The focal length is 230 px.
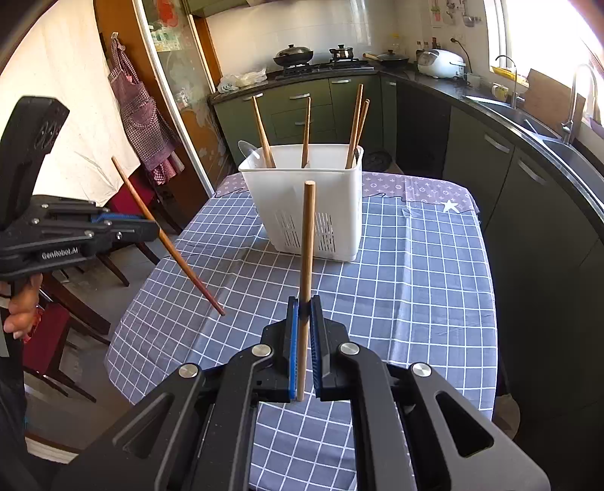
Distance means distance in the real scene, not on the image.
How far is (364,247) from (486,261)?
211 mm

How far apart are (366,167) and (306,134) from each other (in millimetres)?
1675

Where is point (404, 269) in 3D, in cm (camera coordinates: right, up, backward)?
(15.0, -2.9, -31.0)

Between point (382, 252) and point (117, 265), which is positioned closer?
point (382, 252)

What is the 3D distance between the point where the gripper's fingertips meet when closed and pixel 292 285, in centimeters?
20.5

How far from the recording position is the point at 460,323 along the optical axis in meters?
0.239

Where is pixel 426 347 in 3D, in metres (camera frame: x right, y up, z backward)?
(0.154, -0.119, -0.234)

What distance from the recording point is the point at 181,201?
1.462 metres

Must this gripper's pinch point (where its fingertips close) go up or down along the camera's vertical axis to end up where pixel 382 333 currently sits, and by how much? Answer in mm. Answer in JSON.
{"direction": "down", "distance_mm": 67}

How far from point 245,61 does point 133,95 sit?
1236 millimetres

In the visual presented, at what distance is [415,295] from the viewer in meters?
0.283

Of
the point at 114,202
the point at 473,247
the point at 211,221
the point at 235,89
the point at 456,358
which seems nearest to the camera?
the point at 456,358

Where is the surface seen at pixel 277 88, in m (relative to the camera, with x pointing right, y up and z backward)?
(-0.161, 1.160, -1.391)

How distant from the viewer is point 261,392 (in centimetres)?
6.5

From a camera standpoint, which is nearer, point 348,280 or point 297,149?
point 297,149

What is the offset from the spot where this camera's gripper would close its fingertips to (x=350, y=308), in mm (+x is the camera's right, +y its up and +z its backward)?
(65, -41, -163)

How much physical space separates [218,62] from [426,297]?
2349mm

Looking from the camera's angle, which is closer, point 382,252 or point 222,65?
point 382,252

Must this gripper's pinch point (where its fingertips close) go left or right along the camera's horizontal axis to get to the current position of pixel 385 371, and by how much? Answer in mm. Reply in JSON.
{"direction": "right", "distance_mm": 27}

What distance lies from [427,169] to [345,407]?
4.356 feet

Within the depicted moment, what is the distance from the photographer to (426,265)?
30.8cm

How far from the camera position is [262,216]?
0.321 meters

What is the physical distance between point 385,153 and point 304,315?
6.734 feet

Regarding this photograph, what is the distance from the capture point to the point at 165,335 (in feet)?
1.013

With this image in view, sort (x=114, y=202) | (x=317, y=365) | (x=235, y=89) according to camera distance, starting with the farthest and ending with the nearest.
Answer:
(x=235, y=89) > (x=114, y=202) > (x=317, y=365)

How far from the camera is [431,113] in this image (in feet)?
2.905

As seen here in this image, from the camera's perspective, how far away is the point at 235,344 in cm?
28.7
